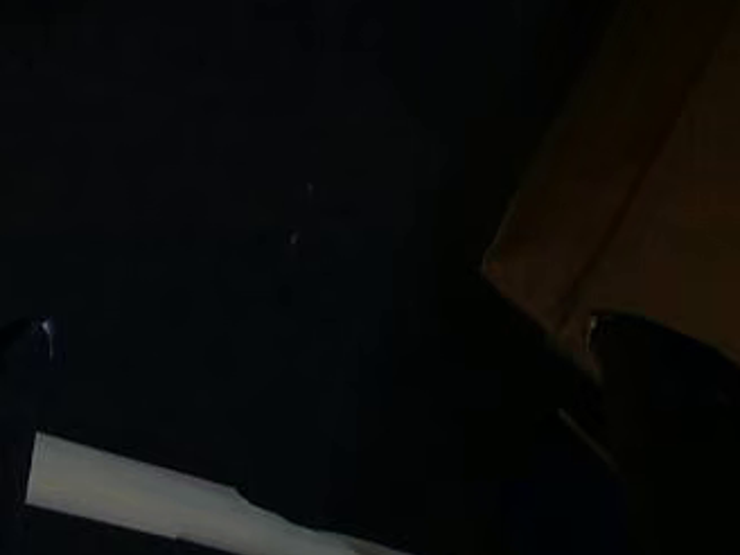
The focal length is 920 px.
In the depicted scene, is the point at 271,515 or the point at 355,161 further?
the point at 271,515

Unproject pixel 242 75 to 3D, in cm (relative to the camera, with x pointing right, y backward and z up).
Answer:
(-5.0, -35.1, 7.9)

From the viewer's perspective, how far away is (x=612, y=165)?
352mm

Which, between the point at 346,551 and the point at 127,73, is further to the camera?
the point at 346,551

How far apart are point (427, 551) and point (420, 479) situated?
0.150ft

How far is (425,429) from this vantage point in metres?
0.45

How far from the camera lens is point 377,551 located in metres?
0.47

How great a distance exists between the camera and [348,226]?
392mm

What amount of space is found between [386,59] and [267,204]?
76 millimetres

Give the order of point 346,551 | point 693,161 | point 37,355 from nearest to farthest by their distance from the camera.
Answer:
point 37,355, point 693,161, point 346,551

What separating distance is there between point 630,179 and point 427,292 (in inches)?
4.35

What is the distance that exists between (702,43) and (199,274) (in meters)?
0.21

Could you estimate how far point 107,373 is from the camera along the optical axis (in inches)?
15.18

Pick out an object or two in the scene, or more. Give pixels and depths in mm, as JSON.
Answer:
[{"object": "dark rug", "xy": [249, 179], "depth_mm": 369}]

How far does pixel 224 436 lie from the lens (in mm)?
416

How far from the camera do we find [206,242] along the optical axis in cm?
37.5

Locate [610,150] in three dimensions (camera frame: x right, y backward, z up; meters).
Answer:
(0.089, -0.354, 0.048)

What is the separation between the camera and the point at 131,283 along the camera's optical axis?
1.220 feet
